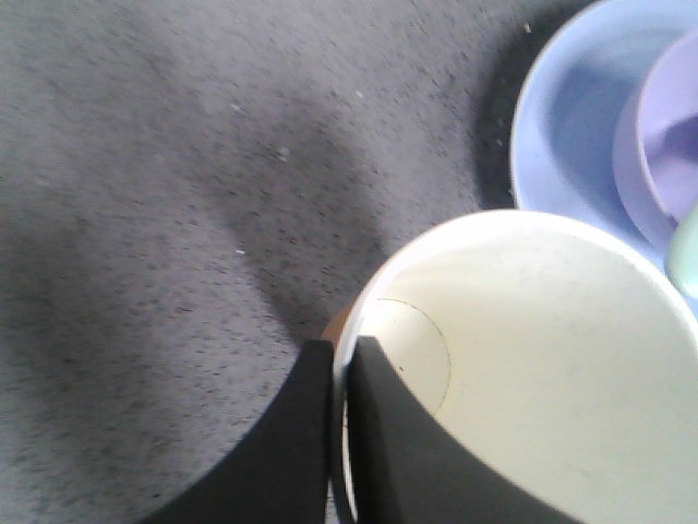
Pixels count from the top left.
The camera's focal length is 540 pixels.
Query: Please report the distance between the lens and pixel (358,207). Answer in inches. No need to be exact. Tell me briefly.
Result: Seen from the camera, pixel (358,207) lies at a depth of 11 in.
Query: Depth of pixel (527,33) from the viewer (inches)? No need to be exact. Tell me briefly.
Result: The camera is separated from pixel (527,33) by 12 in.
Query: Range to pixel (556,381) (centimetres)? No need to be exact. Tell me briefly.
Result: Relative to the camera, pixel (556,381) sits at a depth of 15 cm.
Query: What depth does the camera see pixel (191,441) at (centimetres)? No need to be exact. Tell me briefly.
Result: The estimated depth of pixel (191,441) from the camera is 25 cm.
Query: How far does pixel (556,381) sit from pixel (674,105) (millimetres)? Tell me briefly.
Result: The estimated distance from pixel (556,381) to pixel (674,105) is 219 mm.
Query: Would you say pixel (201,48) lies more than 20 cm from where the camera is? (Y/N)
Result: Y.
